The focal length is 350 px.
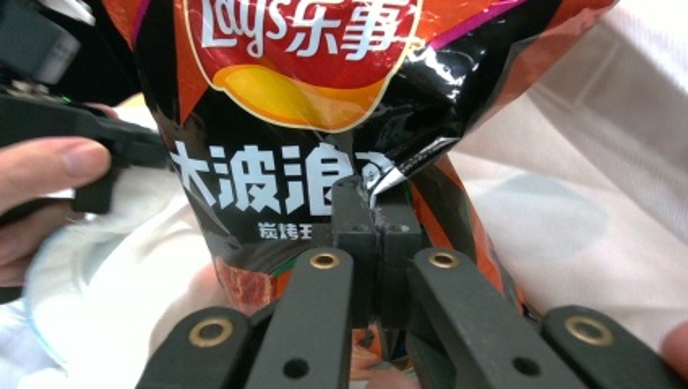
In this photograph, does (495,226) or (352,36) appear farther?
(495,226)

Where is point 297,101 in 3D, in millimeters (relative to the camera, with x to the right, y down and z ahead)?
(-12, -24, 90)

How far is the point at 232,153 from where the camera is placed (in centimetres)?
9.9

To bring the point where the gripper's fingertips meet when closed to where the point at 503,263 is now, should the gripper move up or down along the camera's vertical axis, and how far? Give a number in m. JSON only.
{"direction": "down", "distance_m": 0.031}

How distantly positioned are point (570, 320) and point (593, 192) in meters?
0.141

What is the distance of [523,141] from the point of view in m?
0.179

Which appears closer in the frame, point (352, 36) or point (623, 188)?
point (352, 36)

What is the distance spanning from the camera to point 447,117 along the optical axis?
0.084 meters

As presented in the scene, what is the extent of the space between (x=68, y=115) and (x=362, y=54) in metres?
0.156

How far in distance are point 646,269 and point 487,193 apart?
0.079 meters

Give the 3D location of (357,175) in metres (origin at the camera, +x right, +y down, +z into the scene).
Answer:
(0.004, -0.005, 0.098)

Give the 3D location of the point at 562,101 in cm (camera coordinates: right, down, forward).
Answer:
(9.0, -3.8, 14.4)

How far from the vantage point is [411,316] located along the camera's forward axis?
0.257ft

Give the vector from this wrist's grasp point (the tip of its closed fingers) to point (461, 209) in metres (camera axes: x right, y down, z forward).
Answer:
(0.029, -0.001, 0.001)

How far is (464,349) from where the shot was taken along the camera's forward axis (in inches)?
2.05

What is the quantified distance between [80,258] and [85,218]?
0.074ft

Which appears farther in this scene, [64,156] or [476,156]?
[476,156]

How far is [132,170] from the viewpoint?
7.71 inches

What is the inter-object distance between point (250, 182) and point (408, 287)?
5.6 cm

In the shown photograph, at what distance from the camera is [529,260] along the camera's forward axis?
0.596 feet

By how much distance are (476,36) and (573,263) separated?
142 millimetres

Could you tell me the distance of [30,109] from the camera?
15.7 cm

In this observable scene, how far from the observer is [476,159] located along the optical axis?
8.12 inches

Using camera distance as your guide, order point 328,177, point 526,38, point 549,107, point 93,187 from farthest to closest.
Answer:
point 93,187 > point 549,107 > point 328,177 > point 526,38

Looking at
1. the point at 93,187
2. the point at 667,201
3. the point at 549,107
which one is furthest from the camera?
the point at 93,187

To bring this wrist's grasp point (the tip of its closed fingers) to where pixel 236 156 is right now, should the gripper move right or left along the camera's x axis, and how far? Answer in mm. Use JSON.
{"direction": "left", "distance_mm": 39}

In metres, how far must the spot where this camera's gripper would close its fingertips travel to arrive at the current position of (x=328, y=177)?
0.021
